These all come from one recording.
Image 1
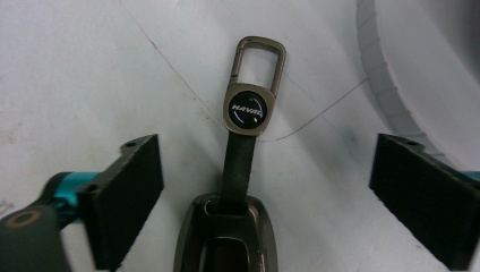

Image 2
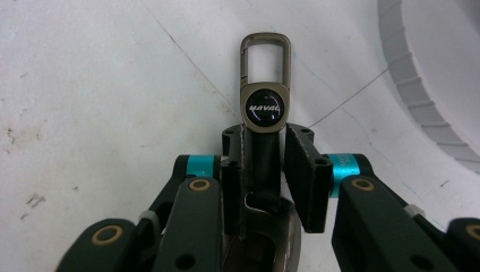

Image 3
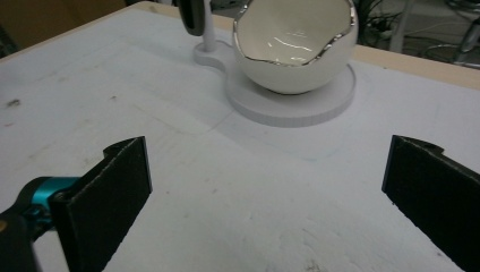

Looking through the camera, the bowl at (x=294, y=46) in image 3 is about 320 millimetres away.
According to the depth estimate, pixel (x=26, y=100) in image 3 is 367 millimetres from the camera.
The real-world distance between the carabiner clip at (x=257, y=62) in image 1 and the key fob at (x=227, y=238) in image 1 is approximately 74 millimetres.
